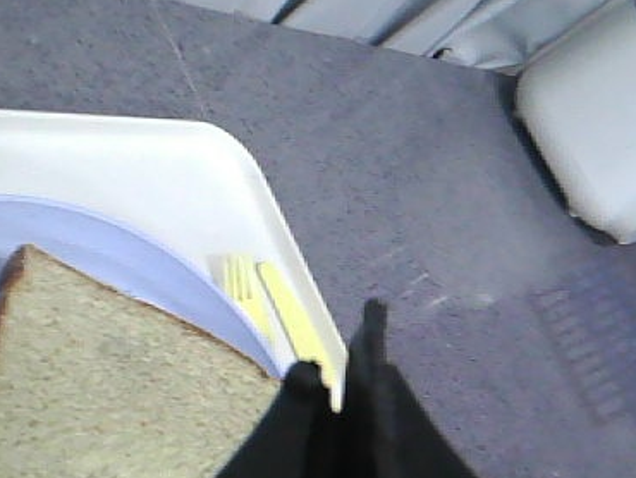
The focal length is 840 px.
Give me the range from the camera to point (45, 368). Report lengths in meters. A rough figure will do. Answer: approximately 0.28 m
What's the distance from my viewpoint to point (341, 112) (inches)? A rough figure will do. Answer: approximately 25 in
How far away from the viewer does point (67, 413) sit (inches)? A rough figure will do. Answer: approximately 11 in
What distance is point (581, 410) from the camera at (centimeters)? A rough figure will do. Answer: approximately 67 cm
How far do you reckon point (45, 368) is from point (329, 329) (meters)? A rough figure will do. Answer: approximately 0.21 m
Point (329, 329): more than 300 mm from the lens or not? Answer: yes
